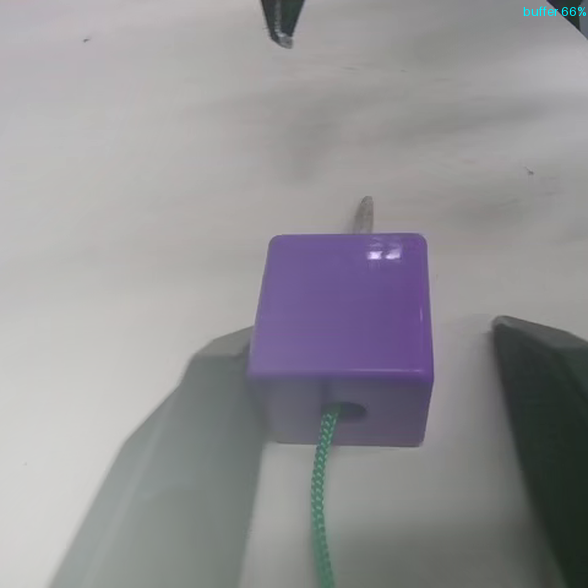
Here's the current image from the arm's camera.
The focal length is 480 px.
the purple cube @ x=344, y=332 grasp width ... 2.8 cm
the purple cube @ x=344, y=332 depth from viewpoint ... 7.6 cm
